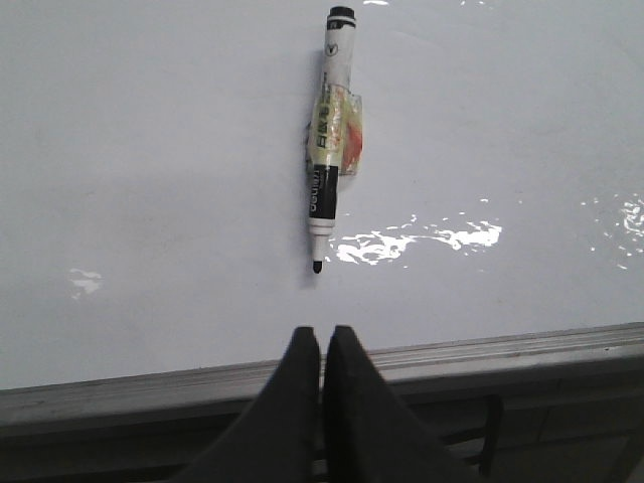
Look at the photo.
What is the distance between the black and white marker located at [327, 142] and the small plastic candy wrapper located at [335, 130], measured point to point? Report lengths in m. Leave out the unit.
0.007
